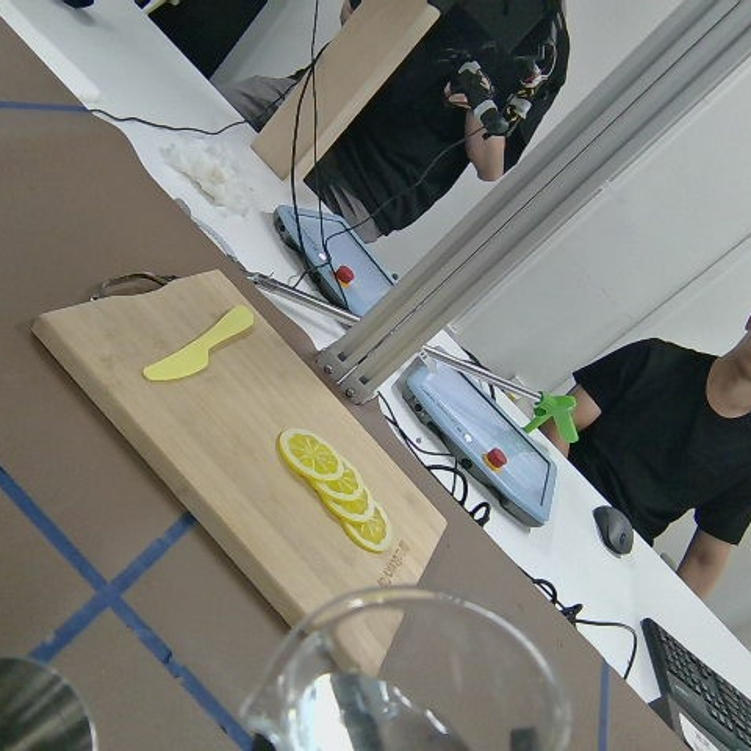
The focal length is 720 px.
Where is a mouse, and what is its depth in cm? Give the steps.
Pixel: (612, 523)
Edges: (607, 505), (624, 554)
Size in pixels = √((624 − 607)² + (554 − 505)²) = 52 px
Real size ≈ 9.2 cm
Distance from the camera = focal length × real size ÷ size in pixels = 720 × 9.2 ÷ 52 = 127.4 cm
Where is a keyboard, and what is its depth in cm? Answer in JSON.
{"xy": [712, 703], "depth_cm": 107.9}
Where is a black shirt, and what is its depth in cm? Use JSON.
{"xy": [661, 454], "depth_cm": 170.1}
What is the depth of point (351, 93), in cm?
127.7
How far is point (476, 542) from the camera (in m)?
0.73
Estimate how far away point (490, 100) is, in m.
1.38
